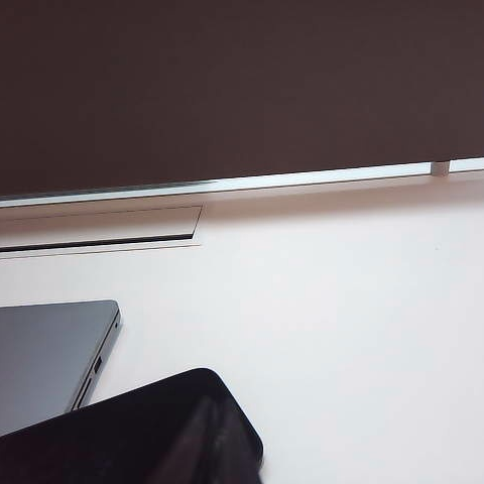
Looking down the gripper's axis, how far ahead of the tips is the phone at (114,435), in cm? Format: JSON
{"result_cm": 10.1}
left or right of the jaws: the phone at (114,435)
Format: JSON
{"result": "left"}
